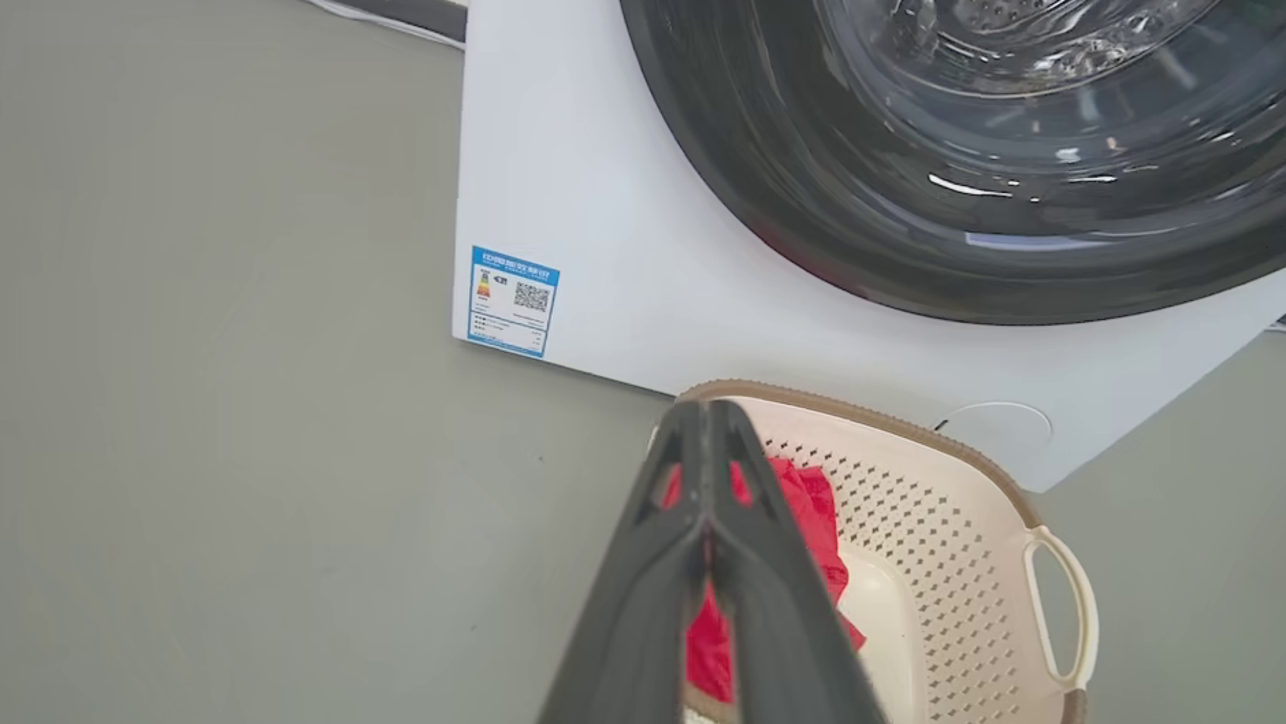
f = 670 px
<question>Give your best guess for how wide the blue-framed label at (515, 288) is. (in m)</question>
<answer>approx. 0.069 meters</answer>
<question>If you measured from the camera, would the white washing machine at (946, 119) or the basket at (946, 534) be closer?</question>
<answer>the white washing machine</answer>
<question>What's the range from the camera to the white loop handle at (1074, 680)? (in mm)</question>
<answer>approx. 402 millimeters</answer>
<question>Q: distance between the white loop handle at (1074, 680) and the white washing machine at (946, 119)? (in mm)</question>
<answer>approx. 361 millimeters</answer>
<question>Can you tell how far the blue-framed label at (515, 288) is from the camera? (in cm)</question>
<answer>approx. 54.5 centimeters</answer>
